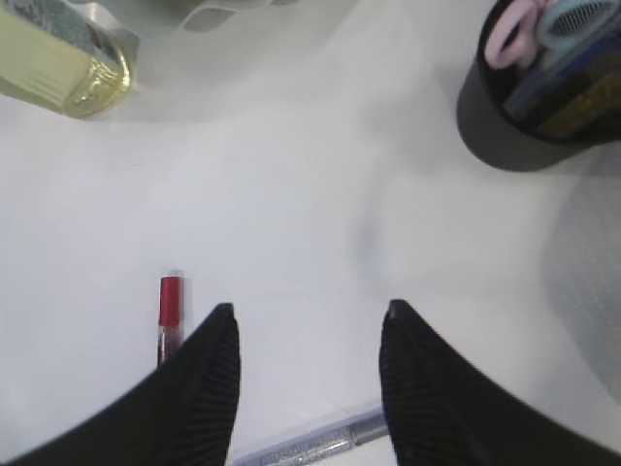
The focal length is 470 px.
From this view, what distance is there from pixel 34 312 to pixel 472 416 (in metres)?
0.38

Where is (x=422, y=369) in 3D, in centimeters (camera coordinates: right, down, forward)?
(2.0, 2.8, 8.6)

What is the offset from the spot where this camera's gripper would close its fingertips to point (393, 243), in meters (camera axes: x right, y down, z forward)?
(0.055, -0.007, 0.193)

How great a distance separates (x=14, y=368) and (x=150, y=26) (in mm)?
277

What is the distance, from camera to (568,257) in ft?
0.96

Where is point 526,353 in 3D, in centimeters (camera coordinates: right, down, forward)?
(13.1, 8.5, 29.4)

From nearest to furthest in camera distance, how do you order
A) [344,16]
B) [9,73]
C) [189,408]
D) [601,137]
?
[189,408] → [601,137] → [9,73] → [344,16]

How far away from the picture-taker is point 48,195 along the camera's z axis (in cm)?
37.2

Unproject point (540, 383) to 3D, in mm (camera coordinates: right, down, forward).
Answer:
(139, 102, 292)

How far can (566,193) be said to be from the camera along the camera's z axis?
294 millimetres

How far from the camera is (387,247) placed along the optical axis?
31.5cm

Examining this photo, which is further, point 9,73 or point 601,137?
point 9,73

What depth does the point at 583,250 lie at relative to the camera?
0.29m

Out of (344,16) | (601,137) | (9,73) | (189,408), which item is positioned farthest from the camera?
(344,16)

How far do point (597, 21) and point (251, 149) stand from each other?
0.22 m

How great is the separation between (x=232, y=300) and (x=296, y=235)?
6.5 cm

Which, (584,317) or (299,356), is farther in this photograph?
(299,356)

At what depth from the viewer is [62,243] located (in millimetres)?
366

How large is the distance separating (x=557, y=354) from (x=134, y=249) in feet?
0.96

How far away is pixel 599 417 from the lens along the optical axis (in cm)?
28.4

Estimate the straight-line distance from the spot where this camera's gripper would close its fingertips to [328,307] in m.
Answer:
0.20

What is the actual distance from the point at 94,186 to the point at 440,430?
1.138ft

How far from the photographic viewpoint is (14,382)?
370mm

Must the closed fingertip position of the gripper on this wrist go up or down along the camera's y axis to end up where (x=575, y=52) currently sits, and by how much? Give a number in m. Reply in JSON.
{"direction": "up", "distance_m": 0.094}

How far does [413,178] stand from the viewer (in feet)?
1.03

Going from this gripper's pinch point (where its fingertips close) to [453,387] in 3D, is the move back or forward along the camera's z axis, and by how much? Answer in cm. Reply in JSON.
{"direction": "back", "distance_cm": 4.2}
